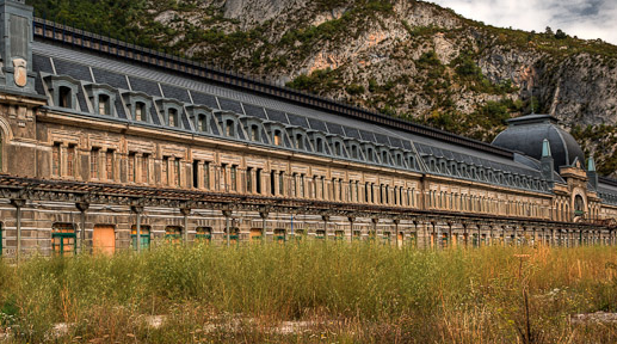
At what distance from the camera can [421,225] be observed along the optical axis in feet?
220

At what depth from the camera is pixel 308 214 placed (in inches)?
2078

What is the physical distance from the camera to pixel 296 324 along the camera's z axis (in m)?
13.4

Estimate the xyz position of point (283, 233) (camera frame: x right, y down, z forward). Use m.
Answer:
(-1.65, 3.89, 48.97)

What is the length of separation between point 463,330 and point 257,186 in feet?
135

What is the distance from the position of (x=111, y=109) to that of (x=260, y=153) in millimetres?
13436

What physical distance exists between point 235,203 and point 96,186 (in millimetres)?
11883

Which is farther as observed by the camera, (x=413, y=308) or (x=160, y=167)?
(x=160, y=167)

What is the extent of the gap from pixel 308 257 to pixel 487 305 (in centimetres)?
624

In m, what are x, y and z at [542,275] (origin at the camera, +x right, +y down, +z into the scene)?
(5.54, 2.44, 19.00)

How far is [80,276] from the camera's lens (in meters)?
18.1

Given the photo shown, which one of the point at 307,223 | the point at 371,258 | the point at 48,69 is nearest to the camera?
the point at 371,258

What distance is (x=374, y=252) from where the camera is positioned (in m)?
17.8

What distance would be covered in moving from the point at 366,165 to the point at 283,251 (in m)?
45.5

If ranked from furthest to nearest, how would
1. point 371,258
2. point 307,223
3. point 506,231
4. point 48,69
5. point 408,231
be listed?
point 506,231 > point 408,231 > point 307,223 > point 48,69 > point 371,258

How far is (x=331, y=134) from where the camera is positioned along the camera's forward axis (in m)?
60.2

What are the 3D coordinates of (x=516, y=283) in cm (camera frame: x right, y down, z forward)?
(378, 203, 1459)

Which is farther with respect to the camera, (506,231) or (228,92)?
(506,231)

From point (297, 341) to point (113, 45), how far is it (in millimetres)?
40417

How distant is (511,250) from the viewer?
2032cm

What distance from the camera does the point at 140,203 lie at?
125 feet

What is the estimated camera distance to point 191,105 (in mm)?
45685

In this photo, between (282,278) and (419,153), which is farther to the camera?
(419,153)
